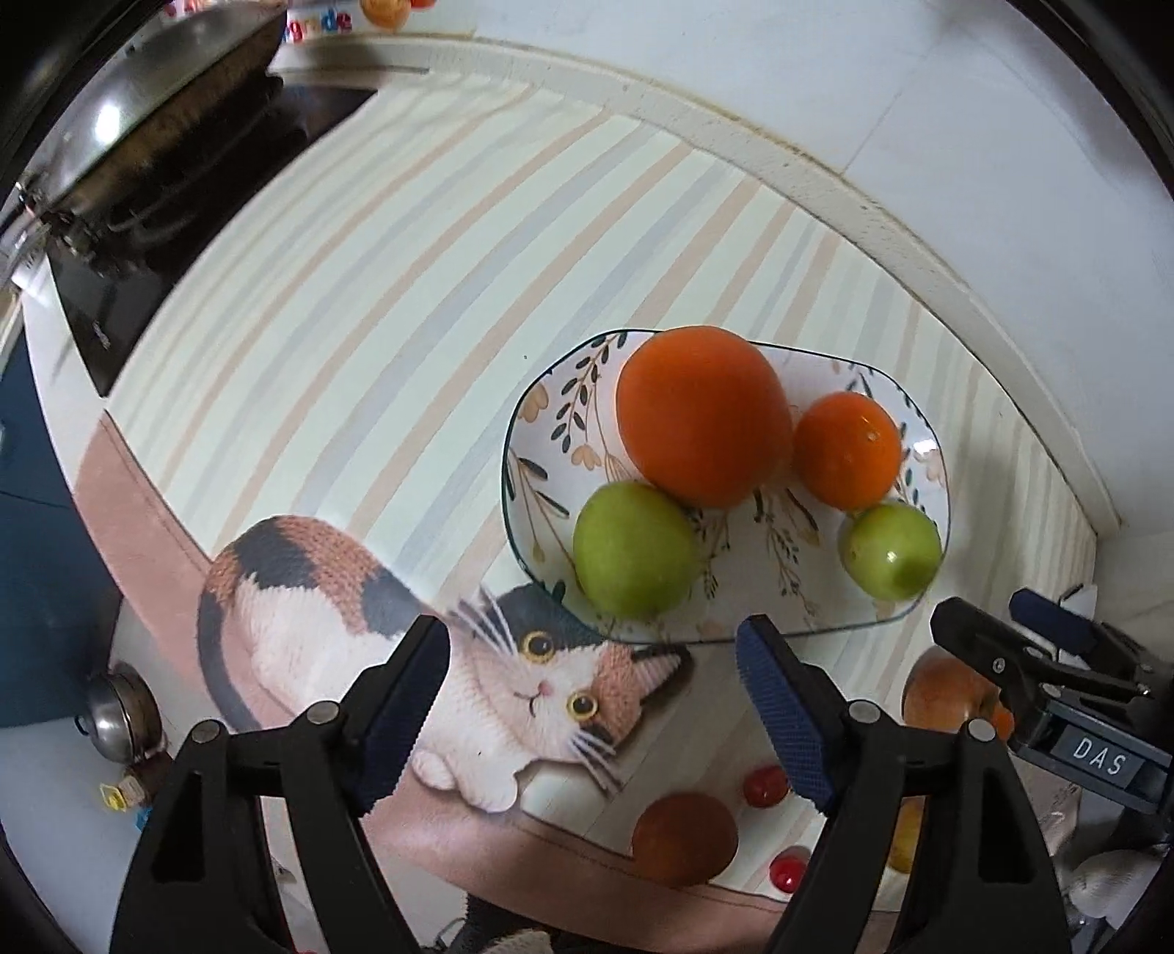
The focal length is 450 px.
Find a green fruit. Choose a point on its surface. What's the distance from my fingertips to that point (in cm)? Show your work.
Where the fingertips would meet: at (590, 615), depth ≈ 13.1 cm
Green fruit: at (637, 561), depth ≈ 17.8 cm
Ahead = object depth − fingertip depth = 17.8 − 13.1 = 4.7 cm
Right of the fingertips ≈ 1.9 cm
Down from the fingertips ≈ -0.9 cm
Total distance = √(ahead² + right² + down²) = √(4.7² + 1.9² + (-0.9)²) = 5.1 cm
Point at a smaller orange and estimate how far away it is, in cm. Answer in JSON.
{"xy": [845, 439], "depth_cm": 19.6}
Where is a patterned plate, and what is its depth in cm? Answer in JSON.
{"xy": [768, 551], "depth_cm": 23.1}
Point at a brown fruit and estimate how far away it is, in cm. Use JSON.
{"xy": [687, 836], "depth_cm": 16.7}
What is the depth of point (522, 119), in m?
0.280
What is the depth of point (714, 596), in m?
0.220
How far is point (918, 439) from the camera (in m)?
0.238
